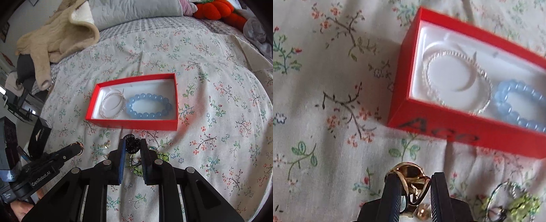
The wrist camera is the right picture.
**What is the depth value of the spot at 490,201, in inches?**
about 8 inches

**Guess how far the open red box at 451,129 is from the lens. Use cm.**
about 20 centimeters

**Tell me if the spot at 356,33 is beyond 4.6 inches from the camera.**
yep

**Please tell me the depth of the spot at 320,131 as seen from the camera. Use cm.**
about 18 centimeters

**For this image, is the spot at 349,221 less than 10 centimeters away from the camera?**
nope

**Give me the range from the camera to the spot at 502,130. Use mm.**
about 187 millimeters

